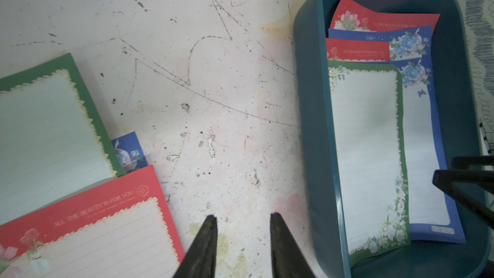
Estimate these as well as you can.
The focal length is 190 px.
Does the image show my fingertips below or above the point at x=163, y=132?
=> below
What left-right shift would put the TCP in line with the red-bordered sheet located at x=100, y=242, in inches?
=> left by 5.0 inches
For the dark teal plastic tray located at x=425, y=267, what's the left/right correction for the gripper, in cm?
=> right by 22.5 centimeters
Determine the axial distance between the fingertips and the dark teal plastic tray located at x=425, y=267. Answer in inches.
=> 2.8 inches
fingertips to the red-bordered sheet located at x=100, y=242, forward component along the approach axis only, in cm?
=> 4.4 centimeters
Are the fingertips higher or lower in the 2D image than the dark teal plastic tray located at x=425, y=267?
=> higher
